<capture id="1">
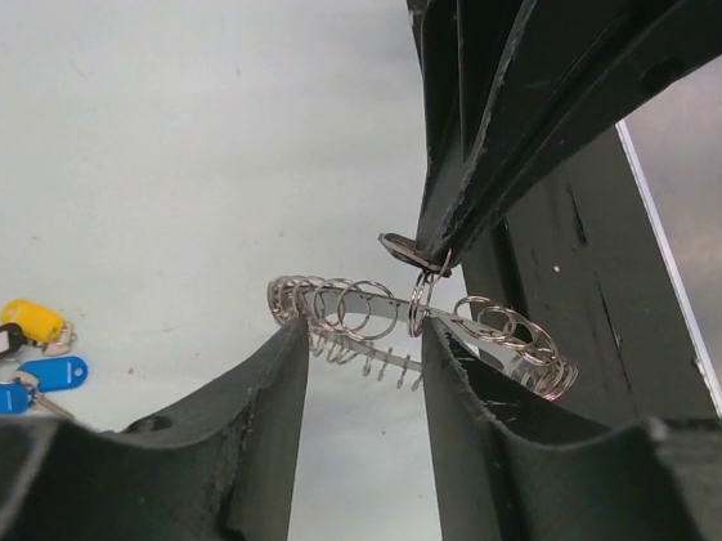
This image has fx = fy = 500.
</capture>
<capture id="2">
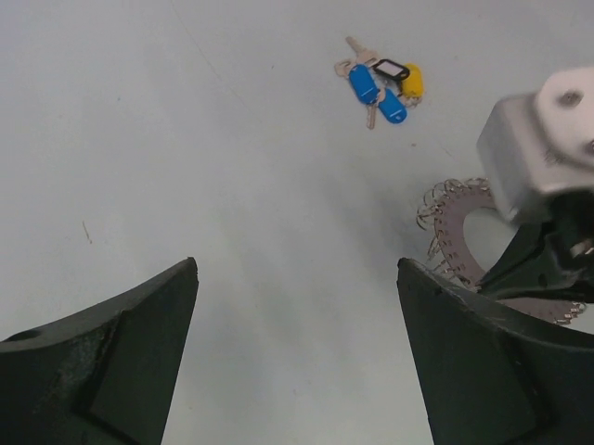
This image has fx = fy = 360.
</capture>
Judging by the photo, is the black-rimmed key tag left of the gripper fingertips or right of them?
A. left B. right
B. right
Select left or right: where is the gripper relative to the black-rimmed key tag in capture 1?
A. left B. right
B. right
